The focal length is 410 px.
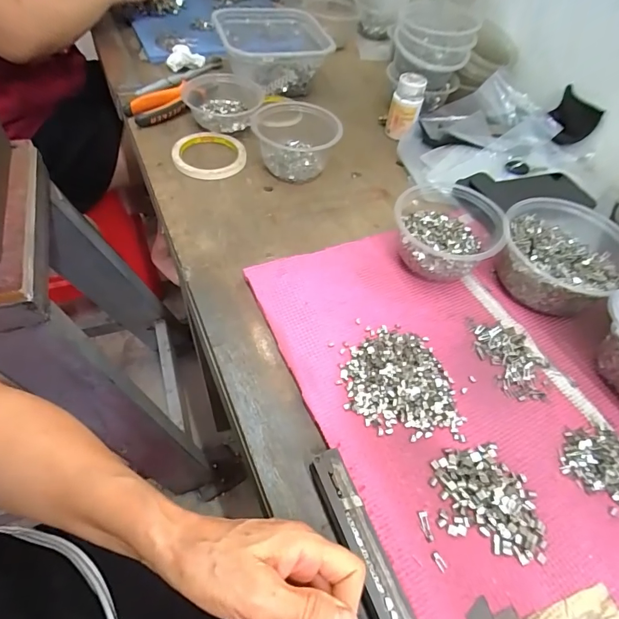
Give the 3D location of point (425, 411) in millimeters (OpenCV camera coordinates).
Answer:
(101, 88, 355)

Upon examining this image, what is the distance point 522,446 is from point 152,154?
0.547 meters

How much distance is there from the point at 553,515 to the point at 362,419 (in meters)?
0.161

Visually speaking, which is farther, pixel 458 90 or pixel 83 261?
pixel 83 261

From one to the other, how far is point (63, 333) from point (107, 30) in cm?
55.4

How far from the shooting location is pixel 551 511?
1.047ft

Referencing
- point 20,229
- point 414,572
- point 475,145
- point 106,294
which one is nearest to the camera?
point 414,572

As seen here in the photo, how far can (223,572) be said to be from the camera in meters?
0.226

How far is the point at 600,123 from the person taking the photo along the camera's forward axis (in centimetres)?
60.8

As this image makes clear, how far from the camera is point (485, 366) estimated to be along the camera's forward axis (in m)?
0.394

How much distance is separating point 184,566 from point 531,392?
1.052 feet

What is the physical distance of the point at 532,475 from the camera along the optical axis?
0.334 meters

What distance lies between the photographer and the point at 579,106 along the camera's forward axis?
0.628 metres

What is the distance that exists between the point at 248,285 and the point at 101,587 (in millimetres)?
320

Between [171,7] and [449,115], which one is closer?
[449,115]

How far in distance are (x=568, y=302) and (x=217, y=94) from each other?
1.855ft

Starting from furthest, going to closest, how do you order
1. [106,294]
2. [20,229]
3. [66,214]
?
[106,294] → [66,214] → [20,229]

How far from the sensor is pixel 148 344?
3.642 feet

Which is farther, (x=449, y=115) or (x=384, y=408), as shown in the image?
(x=449, y=115)

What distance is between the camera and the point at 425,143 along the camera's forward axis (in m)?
0.625

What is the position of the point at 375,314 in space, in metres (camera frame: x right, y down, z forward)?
(0.067, 0.005, 0.417)

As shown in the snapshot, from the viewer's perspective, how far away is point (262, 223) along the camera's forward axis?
19.40 inches

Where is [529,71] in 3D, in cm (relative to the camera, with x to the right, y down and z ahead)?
(35.2, -38.0, 65.5)
